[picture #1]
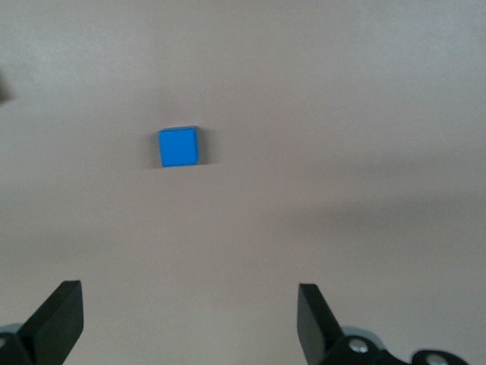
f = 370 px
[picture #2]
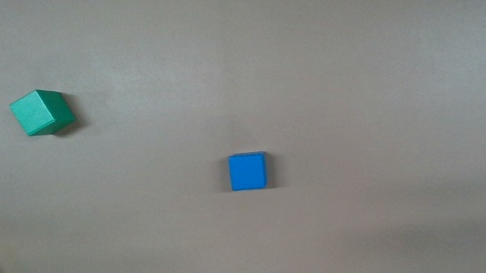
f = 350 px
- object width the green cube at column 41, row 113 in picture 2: 6.9 cm
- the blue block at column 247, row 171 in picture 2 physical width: 5.4 cm
